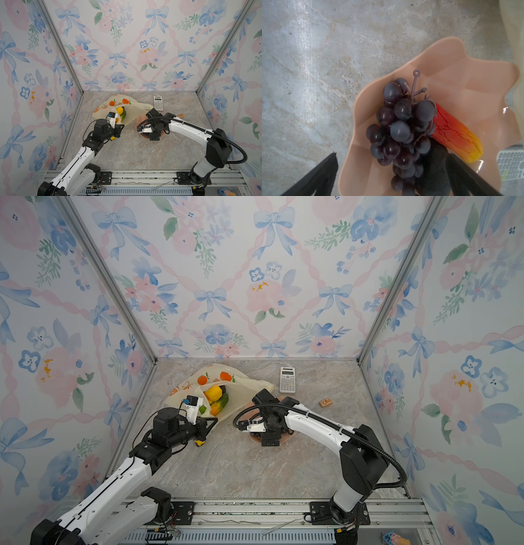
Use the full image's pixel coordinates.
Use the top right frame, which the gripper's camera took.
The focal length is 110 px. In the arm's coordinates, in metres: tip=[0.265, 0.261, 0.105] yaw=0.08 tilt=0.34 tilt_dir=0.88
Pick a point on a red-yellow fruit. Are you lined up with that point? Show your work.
Red-yellow fruit: at (456, 135)
Spot straight below the gripper: (387, 147)
Error right in the image ≈ 0.105 m
Error up in the image ≈ -0.018 m (measured in the arm's xy plane; from this camera angle, the point appears above the landing spot)
Image right, in the arm's axes = (cos(yaw), sin(yaw)) = (cos(0.08), sin(0.08)) = (0.997, 0.080)
Image up, in the arm's axes = (-sin(yaw), cos(yaw)) = (-0.080, 0.997)
Move = error right · image right + error up · image up = 0.105 · (0.997, 0.080) + (-0.018) · (-0.080, 0.997) = (0.106, -0.010) m
Target = tip + move = (0.265, 0.261) + (0.106, -0.010) = (0.371, 0.251) m
Distance to move = √(0.106² + (-0.010)²) = 0.106 m
Lined up (within 0.02 m)? 0.106 ≥ 0.02, so no
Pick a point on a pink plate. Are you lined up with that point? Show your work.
Pink plate: at (457, 73)
Spot straight below the gripper: (387, 147)
Error right in the image ≈ 0.105 m
Error up in the image ≈ 0.064 m
Image right, in the arm's axes = (cos(yaw), sin(yaw)) = (cos(0.08), sin(0.08)) = (0.997, 0.080)
Image up, in the arm's axes = (-sin(yaw), cos(yaw)) = (-0.080, 0.997)
Move = error right · image right + error up · image up = 0.105 · (0.997, 0.080) + 0.064 · (-0.080, 0.997) = (0.100, 0.072) m
Target = tip + move = (0.265, 0.261) + (0.100, 0.072) = (0.365, 0.333) m
Distance to move = √(0.100² + 0.072²) = 0.123 m
Lined up (within 0.02 m)? 0.123 ≥ 0.02, so no
